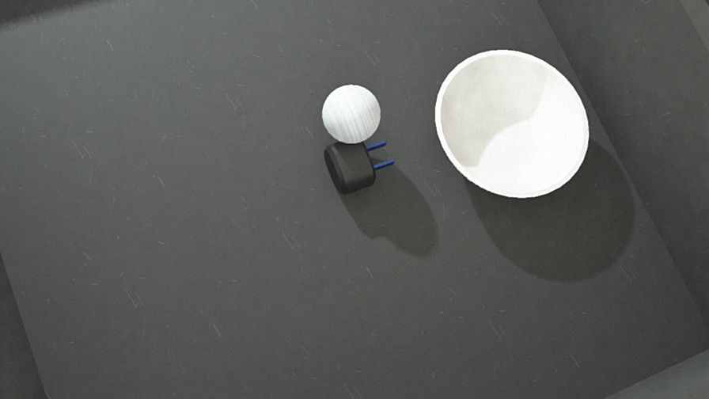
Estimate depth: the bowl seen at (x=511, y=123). 20.6 inches from the camera.
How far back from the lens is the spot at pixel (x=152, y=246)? Estimated at 18.4 inches.
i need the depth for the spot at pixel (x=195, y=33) The depth is 20.1 inches.
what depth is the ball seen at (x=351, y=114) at Around 18.1 inches.
